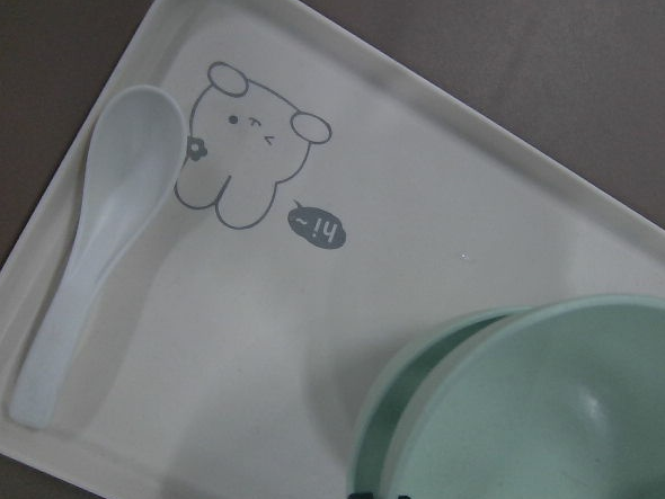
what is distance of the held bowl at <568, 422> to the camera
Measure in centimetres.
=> Its depth is about 20.0 centimetres.
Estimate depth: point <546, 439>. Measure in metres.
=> About 0.201 metres.
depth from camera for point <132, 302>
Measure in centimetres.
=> Its depth is about 22.6 centimetres.
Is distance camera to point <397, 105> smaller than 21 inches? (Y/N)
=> Y
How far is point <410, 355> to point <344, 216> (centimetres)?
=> It comes to 6.8 centimetres.
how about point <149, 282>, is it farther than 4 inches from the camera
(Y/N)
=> Y
